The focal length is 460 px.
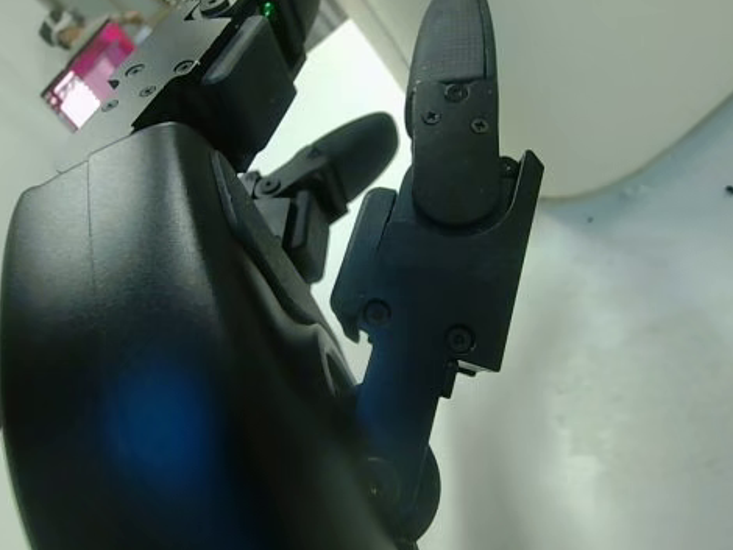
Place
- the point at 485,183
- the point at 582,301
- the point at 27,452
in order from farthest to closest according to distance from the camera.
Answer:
the point at 582,301
the point at 485,183
the point at 27,452

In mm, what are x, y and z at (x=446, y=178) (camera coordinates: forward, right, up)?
(81, 14, 17)

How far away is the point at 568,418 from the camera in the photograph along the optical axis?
14.0cm

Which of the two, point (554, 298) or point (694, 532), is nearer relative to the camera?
point (694, 532)

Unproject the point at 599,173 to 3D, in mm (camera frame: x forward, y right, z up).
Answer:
(162, 82, 36)

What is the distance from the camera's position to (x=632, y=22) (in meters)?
0.135

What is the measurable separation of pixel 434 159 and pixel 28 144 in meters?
2.423

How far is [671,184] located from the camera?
0.159 metres

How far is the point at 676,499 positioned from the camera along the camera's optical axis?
4.47 inches

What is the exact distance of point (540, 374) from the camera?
0.502ft

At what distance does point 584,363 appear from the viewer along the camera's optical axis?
0.145m

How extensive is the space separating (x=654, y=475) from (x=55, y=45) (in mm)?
2875

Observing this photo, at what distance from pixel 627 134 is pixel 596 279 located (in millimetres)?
50

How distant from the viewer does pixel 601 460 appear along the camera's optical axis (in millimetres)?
129

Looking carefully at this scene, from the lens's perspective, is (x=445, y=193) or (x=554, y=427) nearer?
(x=445, y=193)

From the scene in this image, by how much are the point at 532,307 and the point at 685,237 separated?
2.03 inches

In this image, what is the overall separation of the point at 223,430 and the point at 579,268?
14.6cm

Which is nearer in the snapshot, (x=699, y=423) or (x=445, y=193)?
(x=445, y=193)

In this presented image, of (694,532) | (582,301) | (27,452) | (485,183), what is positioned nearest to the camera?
(27,452)

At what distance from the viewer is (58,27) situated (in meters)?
2.173

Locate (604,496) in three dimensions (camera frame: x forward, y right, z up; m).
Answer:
(0.123, 0.061, -0.057)

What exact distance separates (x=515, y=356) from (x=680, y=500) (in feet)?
0.198

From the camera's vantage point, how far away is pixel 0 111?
1878mm
